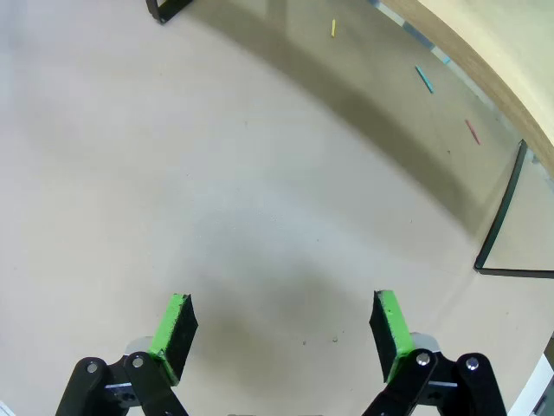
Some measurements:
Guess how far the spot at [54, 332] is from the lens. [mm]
216 millimetres
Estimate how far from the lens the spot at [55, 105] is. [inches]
9.2 inches
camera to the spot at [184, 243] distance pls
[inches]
9.4 inches
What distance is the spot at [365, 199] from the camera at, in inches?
10.3 inches
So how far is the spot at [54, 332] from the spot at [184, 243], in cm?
15.4 centimetres
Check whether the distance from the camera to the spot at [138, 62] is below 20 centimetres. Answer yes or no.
No
